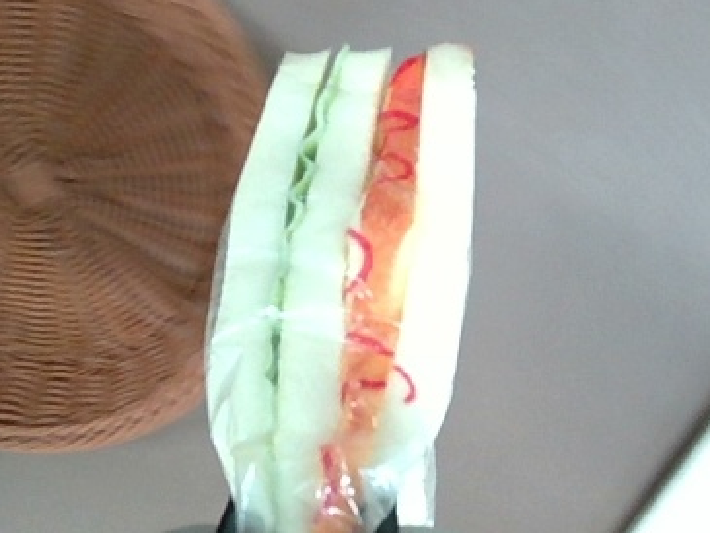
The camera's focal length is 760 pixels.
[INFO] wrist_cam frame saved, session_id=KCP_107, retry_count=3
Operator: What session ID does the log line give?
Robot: The session ID in the log line is KCP_107.
Operator: Distance of the sandwich at pixel 345,296 from the lens (cm)? Answer in JSON.
Robot: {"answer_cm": 13.7}
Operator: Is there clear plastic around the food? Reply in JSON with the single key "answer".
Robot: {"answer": "yes"}
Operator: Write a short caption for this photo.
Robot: Wrapped sandwich above a grey surface
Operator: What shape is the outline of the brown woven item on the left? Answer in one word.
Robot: Round
